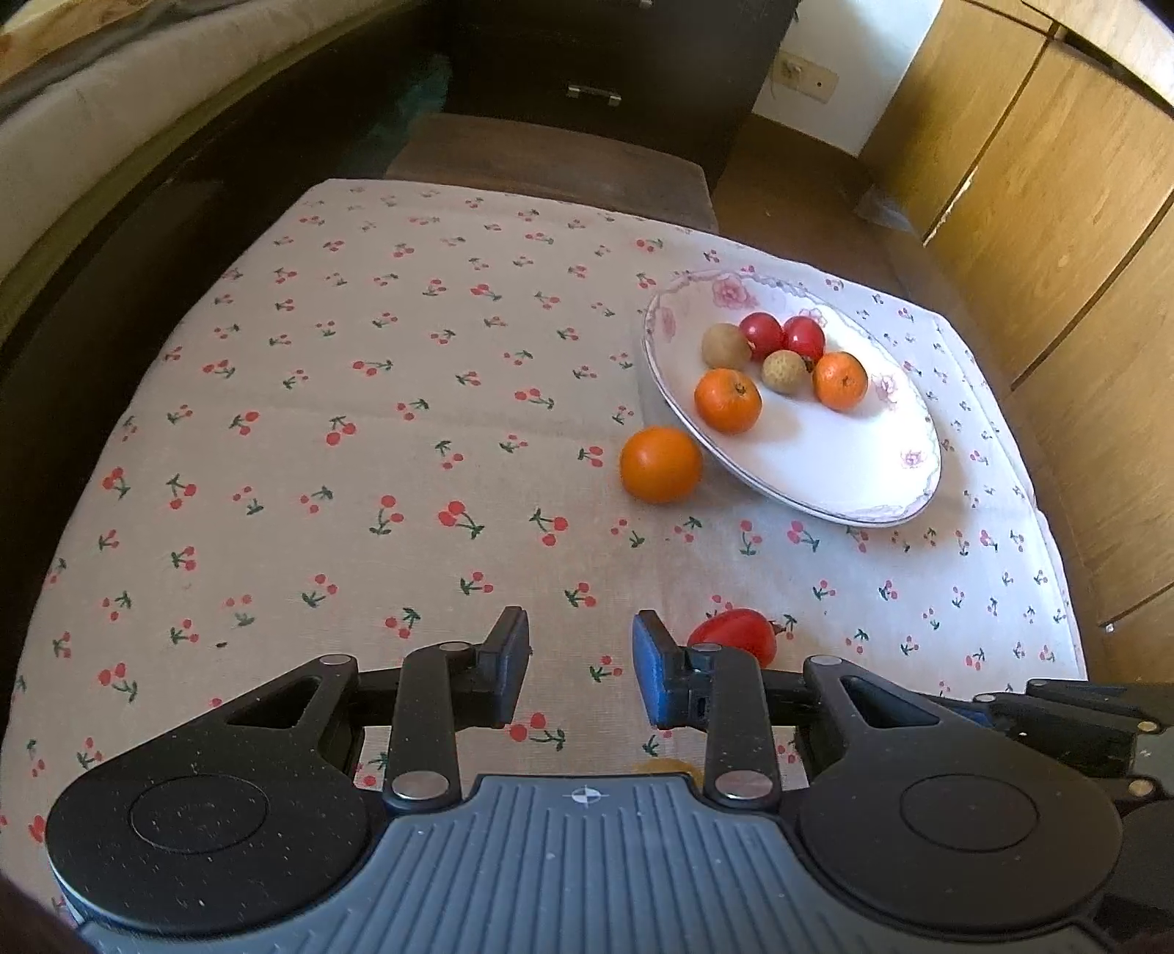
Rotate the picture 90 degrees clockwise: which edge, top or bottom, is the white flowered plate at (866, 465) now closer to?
Bottom.

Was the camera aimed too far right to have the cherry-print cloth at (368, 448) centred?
Yes.

